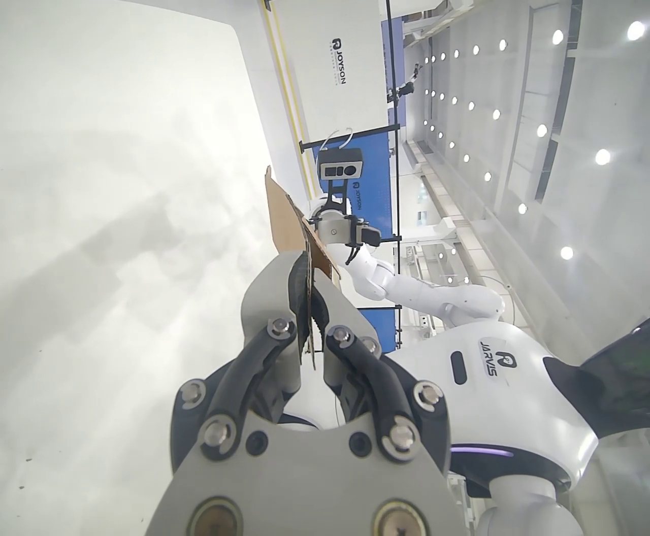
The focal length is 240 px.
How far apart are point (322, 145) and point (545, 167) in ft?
14.180

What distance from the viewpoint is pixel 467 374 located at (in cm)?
42.3

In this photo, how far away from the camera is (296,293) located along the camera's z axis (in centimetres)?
10.9

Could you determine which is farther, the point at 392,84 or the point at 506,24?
the point at 506,24

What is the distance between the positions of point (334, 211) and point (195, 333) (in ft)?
1.016

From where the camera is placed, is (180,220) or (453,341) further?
(453,341)

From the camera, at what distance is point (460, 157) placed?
6.372 meters

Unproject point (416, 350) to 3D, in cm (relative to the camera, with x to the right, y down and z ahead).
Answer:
(23.9, 17.6, 54.4)

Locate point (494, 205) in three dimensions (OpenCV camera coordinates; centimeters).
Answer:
(435.3, -159.6, 557.2)

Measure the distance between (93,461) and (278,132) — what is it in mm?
2674

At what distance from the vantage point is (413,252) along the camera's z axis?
246.32 inches

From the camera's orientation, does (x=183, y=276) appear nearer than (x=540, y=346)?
Yes

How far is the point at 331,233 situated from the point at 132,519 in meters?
0.451

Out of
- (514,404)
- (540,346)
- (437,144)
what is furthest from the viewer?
(437,144)

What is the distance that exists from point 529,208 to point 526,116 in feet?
5.728

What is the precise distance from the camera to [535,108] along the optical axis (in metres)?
3.998

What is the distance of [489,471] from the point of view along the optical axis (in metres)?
0.365

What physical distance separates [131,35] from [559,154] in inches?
234.68

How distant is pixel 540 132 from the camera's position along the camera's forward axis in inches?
159.48

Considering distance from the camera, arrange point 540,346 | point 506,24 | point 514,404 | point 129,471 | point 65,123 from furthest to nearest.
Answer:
point 506,24, point 540,346, point 514,404, point 129,471, point 65,123

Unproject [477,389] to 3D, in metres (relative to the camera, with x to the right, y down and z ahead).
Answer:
(0.281, 0.197, 0.396)

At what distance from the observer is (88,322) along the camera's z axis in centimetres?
24.6

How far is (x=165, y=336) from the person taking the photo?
1.134ft
